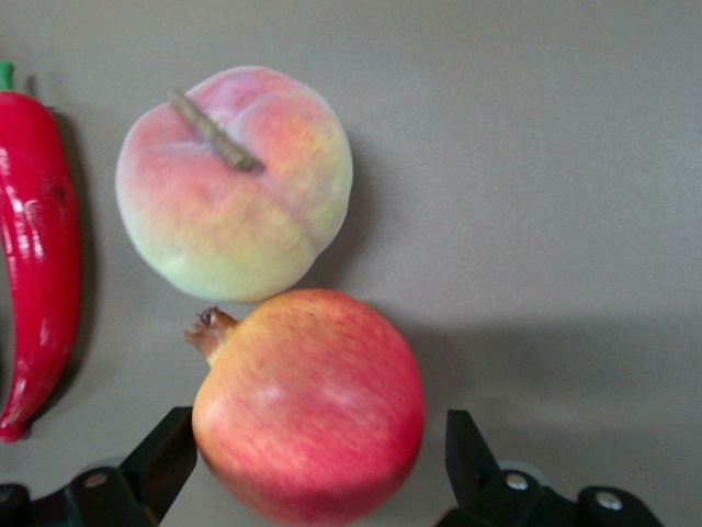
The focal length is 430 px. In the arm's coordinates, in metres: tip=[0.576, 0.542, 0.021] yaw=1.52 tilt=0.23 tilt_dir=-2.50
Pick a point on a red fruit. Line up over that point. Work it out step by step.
Red fruit: at (312, 405)
Where the gripper would land: (325, 419)
Offset right in the picture ≈ 0.007 m, after correcting for the viewing angle (in raw pixels, the point is left of the landing spot)
Offset up in the picture ≈ 0.019 m
Picture right, in the arm's axes = (cos(yaw), sin(yaw)) = (cos(1.52), sin(1.52)) = (0.051, 0.999)
Picture up, in the arm's axes = (-sin(yaw), cos(yaw)) = (-0.999, 0.051)
Move = offset right × picture right + offset up × picture up = 0.007 × (0.051, 0.999) + 0.019 × (-0.999, 0.051) = (-0.019, 0.008) m
Goal = tip + move = (0.576, 0.542) + (-0.019, 0.008) = (0.557, 0.550) m
Distance to move = √((-0.019)² + 0.008²) = 0.021 m
Lined up before moving (within 0.02 m)? 0.021 ≥ 0.02, so no
